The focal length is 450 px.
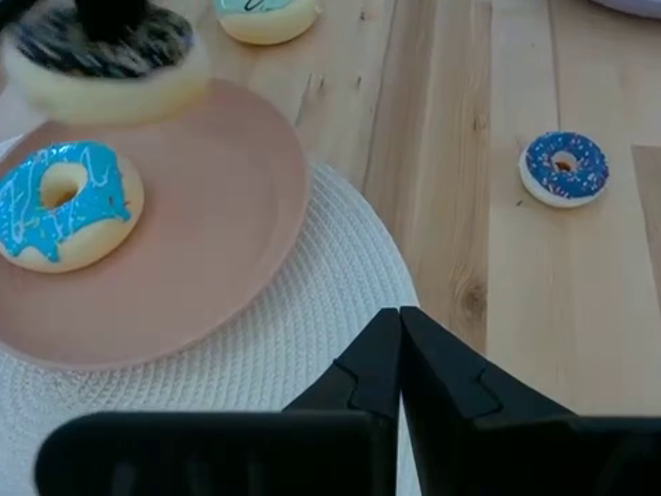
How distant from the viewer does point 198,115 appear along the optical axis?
0.991 feet

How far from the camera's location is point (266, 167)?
27.6cm

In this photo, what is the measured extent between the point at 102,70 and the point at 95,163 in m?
0.091

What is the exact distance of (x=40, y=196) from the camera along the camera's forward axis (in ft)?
0.833

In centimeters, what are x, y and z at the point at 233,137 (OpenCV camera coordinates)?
(-6.1, -7.1, 29.1)

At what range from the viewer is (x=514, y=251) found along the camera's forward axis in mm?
241

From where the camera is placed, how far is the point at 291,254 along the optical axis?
0.254 meters

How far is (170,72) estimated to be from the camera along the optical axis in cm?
19.0

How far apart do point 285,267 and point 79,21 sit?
0.146m

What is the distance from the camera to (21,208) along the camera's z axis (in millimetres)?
247

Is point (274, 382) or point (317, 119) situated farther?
point (317, 119)

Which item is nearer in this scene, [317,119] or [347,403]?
[347,403]

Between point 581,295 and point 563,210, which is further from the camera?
point 563,210

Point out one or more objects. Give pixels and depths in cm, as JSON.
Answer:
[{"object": "blue-iced donut", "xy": [61, 204], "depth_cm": 25.8}]

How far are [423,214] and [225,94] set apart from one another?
0.150 meters

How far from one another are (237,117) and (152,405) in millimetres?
177

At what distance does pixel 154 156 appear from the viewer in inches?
11.60

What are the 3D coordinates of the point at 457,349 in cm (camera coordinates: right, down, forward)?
(2.3, 1.8, 7.9)
